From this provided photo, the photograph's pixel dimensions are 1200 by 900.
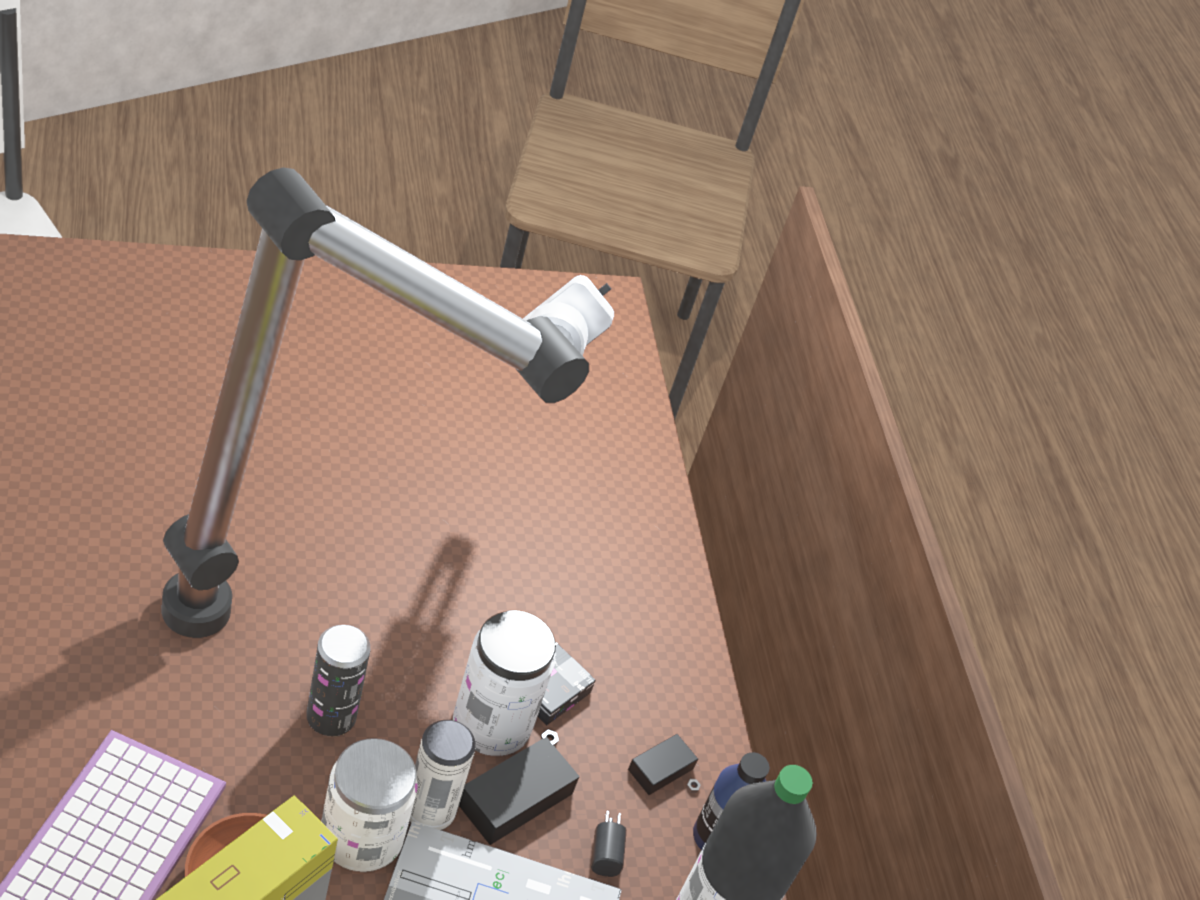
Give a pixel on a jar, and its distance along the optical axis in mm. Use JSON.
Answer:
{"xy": [370, 803], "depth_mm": 1593}

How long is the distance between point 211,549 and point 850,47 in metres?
3.24

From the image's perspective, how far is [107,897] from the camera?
158.4 centimetres

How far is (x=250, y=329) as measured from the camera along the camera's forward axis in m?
1.55

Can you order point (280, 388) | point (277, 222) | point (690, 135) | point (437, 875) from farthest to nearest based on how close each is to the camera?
1. point (690, 135)
2. point (280, 388)
3. point (437, 875)
4. point (277, 222)

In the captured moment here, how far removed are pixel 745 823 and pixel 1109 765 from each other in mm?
1765

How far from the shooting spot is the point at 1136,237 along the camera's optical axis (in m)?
4.24

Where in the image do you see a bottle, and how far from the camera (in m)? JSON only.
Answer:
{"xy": [756, 842], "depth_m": 1.509}

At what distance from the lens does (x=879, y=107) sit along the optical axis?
4.38m

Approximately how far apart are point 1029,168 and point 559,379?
3090 millimetres

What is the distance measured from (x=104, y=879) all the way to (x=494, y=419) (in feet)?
2.56

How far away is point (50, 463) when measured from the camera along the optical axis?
1937mm

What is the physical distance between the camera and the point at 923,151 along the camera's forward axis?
4.29 m

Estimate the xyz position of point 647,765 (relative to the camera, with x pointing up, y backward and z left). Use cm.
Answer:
(-33.9, -181.0, -5.1)

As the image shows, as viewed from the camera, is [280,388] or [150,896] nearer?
[150,896]

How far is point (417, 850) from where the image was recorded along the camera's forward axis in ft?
5.54

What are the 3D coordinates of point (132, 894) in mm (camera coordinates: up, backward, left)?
(-420, -1592, 442)

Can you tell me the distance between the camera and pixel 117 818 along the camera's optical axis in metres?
1.64

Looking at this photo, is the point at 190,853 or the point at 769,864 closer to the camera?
the point at 769,864
